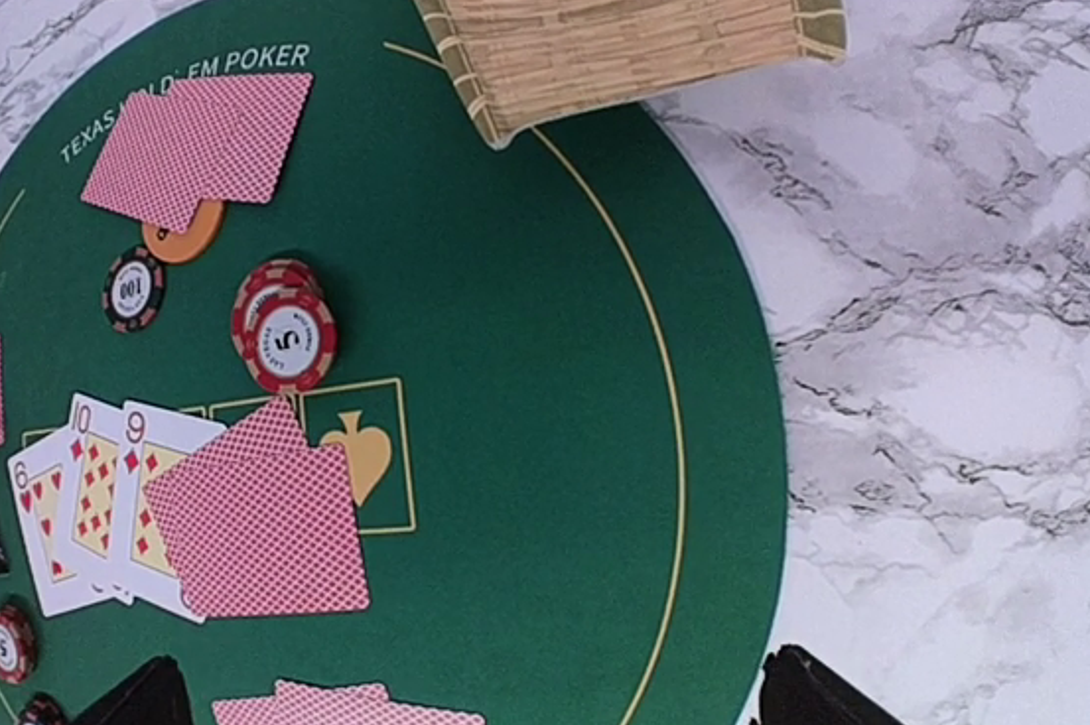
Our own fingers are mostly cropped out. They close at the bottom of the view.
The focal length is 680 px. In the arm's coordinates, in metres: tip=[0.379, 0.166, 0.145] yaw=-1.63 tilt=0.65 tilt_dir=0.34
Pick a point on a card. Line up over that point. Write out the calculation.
Card: at (160, 438)
Where the gripper would land: (588, 563)
Offset right in the picture ≈ -0.183 m
Offset up in the picture ≈ 0.045 m
Picture right, in the arm's axes = (cos(yaw), sin(yaw)) = (cos(-1.63), sin(-1.63)) = (-0.059, -0.998)
Picture up, in the arm's axes = (-sin(yaw), cos(yaw)) = (0.998, -0.059)
Move = offset right × picture right + offset up × picture up = -0.183 × (-0.059, -0.998) + 0.045 × (0.998, -0.059) = (0.056, 0.180) m
Goal = tip + move = (0.379, 0.166) + (0.056, 0.180) = (0.435, 0.346) m
Length of the move = √(0.056² + 0.180²) = 0.189 m
Lined up before the move (within 0.02 m)? 0.189 ≥ 0.02, so no
